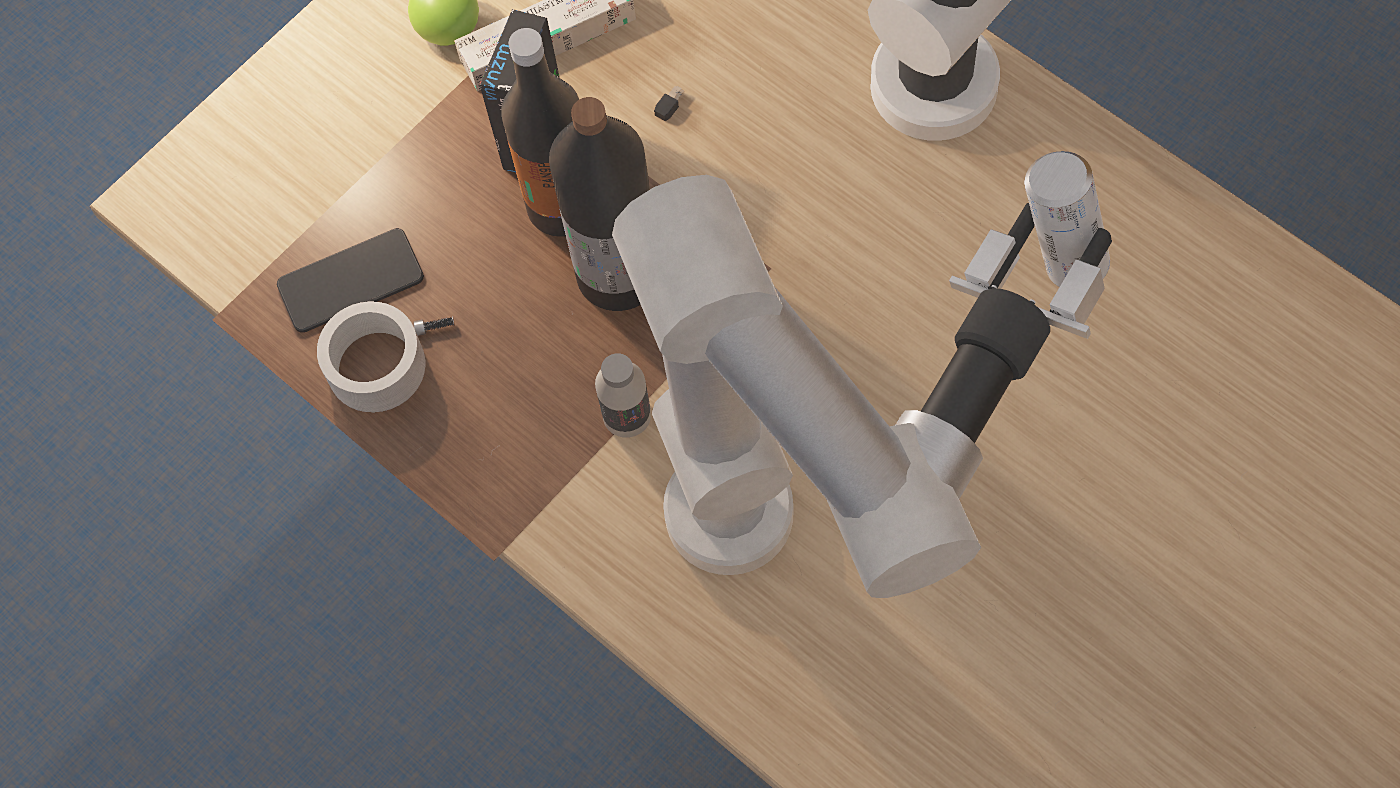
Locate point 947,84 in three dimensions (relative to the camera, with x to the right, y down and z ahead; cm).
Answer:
(25.2, -31.5, 205.1)

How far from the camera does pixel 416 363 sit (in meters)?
1.989

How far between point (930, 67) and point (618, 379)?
0.441 meters

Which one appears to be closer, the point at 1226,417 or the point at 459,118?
the point at 1226,417

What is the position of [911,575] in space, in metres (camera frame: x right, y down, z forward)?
(0.161, 0.138, 1.535)

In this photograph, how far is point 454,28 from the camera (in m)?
2.131

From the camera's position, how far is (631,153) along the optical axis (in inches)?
71.78

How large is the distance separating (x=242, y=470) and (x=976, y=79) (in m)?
1.252

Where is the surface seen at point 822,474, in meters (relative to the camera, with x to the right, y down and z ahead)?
(0.091, 0.060, 1.504)

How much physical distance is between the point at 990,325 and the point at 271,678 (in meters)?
1.441

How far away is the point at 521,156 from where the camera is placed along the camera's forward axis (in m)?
1.942

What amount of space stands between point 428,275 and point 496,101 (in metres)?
0.203

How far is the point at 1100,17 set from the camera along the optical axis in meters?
3.039

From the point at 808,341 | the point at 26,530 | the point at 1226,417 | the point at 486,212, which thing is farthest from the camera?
the point at 26,530

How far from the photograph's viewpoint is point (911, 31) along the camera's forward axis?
195.2cm

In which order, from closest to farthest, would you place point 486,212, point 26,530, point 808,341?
point 808,341
point 486,212
point 26,530

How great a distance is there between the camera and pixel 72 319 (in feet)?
9.586

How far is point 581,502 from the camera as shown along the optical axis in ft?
6.430

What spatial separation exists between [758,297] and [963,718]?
0.602m

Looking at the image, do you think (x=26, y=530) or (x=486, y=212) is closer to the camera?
(x=486, y=212)

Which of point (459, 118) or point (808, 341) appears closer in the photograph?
point (808, 341)

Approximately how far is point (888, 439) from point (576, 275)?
59.5 centimetres

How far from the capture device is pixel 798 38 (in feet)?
7.084
